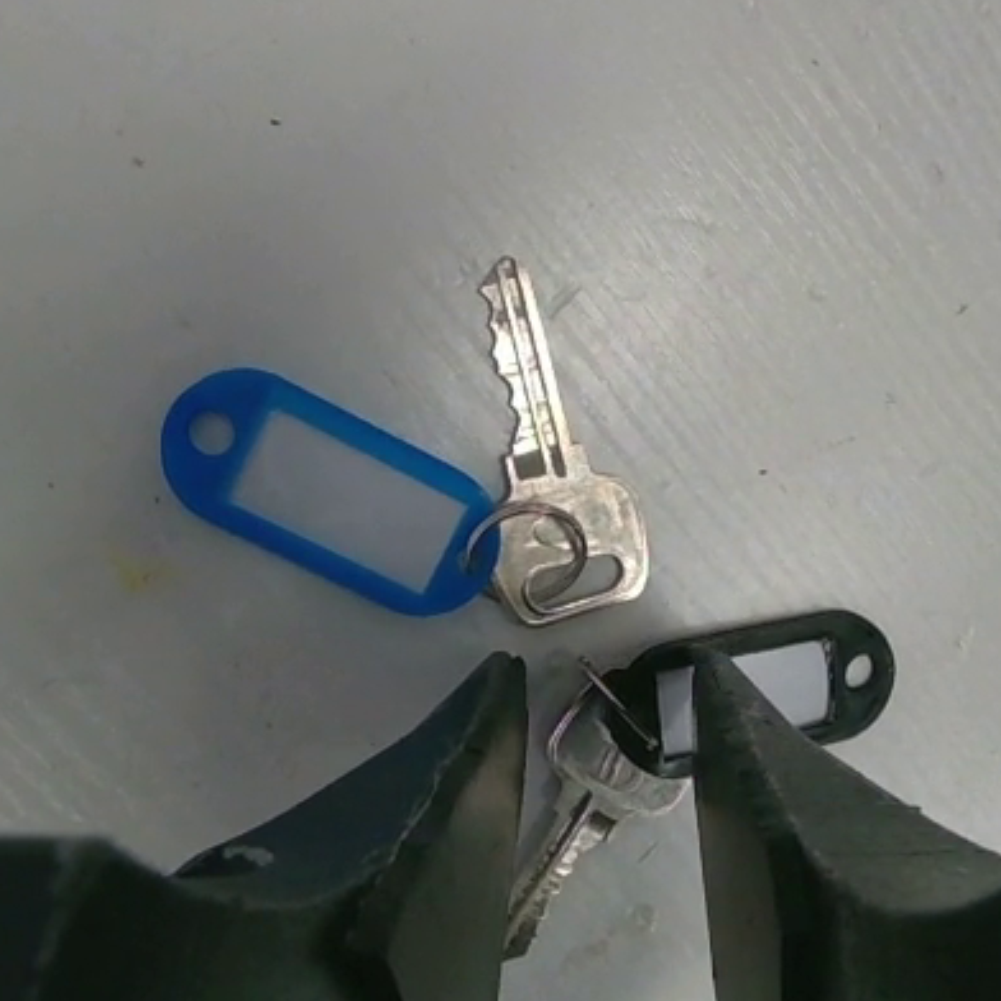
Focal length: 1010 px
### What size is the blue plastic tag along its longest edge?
4.9 cm.

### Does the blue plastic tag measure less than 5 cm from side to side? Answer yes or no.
Yes.

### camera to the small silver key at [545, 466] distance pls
14.8 cm.

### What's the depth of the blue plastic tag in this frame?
13.6 cm.

